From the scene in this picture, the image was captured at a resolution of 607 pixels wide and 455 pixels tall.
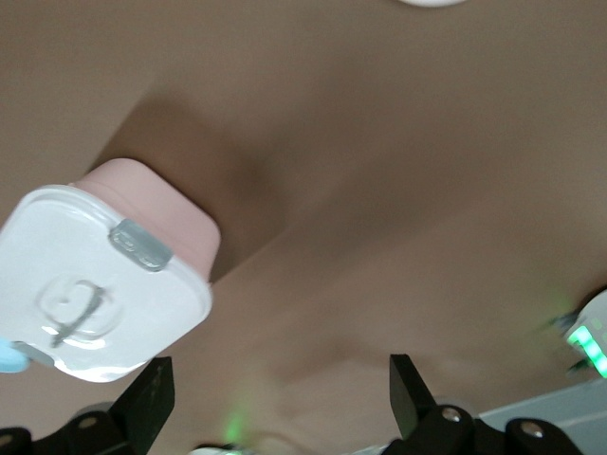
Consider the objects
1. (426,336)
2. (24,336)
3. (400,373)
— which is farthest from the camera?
(426,336)

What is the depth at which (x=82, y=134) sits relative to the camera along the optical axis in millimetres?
495

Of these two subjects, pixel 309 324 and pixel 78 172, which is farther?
pixel 309 324

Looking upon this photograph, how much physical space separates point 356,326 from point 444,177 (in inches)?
12.49

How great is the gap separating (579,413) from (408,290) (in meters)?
0.48

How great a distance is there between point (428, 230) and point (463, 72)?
21.4 cm

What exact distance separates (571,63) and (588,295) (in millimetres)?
363

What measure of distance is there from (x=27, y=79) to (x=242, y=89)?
0.28 meters

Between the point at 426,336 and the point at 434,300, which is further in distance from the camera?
the point at 426,336

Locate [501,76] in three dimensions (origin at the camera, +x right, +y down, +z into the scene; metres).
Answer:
(0.213, -0.167, 0.396)

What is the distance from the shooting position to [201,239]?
49.1 cm

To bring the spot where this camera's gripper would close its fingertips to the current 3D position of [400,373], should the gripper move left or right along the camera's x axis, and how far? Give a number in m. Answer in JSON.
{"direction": "right", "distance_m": 0.045}

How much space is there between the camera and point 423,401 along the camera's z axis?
0.375ft

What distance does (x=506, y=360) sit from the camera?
668 millimetres

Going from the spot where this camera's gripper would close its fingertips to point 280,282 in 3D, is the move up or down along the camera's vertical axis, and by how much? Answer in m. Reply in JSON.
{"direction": "down", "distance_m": 0.031}

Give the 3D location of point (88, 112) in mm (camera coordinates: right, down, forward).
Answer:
(-284, -153, 476)

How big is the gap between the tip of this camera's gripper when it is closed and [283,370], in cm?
64.3

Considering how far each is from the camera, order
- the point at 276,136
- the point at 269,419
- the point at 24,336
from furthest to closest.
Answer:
the point at 269,419 > the point at 24,336 > the point at 276,136

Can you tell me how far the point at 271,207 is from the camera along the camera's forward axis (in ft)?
1.74

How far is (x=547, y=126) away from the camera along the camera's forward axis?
42.1 centimetres

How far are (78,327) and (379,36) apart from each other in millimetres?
519

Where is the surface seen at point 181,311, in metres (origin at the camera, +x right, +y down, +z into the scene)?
(-0.151, 0.100, 0.444)

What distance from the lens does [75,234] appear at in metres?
0.39

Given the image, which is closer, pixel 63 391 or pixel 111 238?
pixel 111 238

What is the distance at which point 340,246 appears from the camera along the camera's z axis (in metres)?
0.56

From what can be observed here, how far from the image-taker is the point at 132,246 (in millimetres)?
389

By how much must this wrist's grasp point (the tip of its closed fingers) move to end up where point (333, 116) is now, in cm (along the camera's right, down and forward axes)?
(4.4, -19.6, 28.0)
